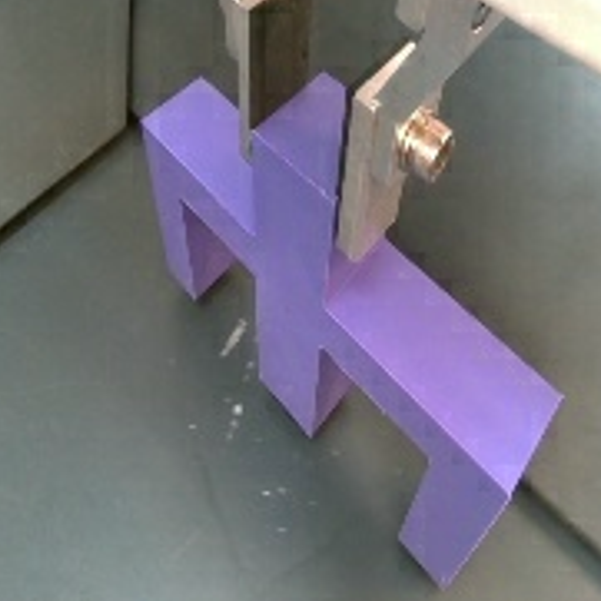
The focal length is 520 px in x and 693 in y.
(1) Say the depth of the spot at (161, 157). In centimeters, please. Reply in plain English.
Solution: The camera is separated from the spot at (161, 157) by 21.2cm.
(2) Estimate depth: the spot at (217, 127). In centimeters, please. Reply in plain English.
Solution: The spot at (217, 127) sits 21.2cm from the camera.
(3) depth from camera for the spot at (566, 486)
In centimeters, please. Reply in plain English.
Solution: The z-distance from the camera to the spot at (566, 486) is 20.2cm.
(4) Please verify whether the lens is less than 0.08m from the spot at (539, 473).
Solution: nope
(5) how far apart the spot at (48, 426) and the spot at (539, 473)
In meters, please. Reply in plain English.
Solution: The straight-line distance between the spot at (48, 426) and the spot at (539, 473) is 0.201m.
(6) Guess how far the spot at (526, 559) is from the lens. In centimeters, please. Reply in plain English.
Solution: The range from the camera to the spot at (526, 559) is 20.4cm.
